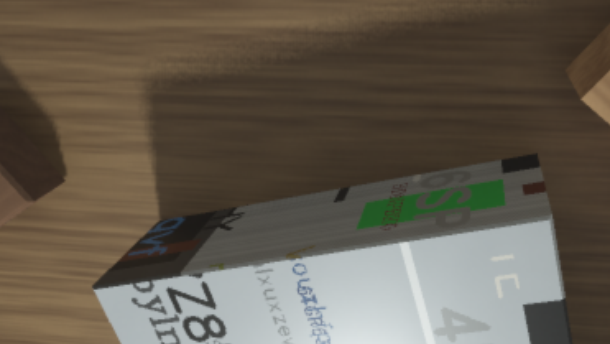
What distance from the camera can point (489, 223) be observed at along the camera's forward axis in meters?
0.140

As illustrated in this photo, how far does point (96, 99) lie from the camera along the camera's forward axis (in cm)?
20.1

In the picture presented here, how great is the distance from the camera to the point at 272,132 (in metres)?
0.189

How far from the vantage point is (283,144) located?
19.0 cm

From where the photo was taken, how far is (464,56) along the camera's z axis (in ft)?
0.541

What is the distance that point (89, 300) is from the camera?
236 millimetres

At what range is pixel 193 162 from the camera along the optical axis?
0.659 feet

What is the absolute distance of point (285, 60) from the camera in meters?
0.179

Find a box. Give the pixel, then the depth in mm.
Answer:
(341, 318), 160 mm

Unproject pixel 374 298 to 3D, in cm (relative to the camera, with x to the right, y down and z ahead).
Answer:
(1.8, 3.3, 15.5)
